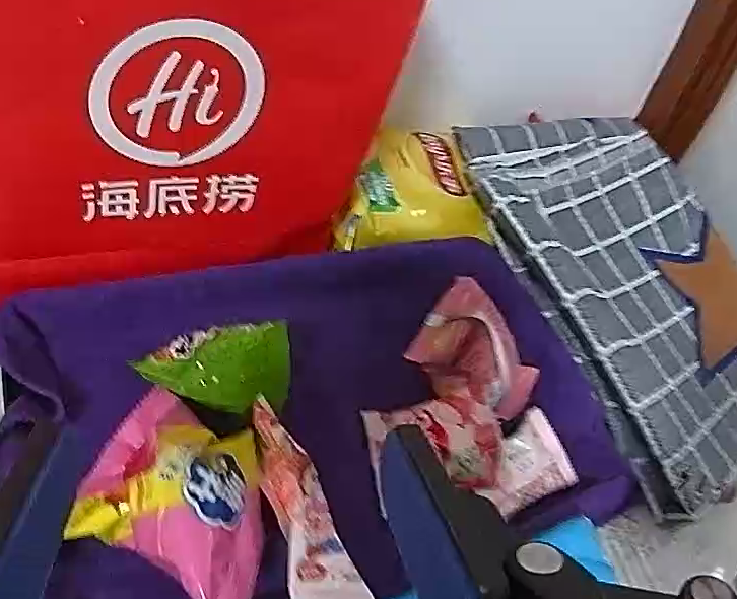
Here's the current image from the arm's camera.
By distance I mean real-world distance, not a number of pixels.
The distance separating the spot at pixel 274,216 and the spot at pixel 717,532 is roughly 38.7cm.
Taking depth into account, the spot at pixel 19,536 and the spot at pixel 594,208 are 51.9cm apart.
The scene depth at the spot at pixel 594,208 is 51.7cm.
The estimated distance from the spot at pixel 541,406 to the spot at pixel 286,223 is 19.7cm.
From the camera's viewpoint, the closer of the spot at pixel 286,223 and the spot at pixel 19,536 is the spot at pixel 19,536.
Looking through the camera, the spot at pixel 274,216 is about 35.9cm away.
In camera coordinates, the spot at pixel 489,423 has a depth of 34.5cm.
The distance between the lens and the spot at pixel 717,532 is 38.5cm.
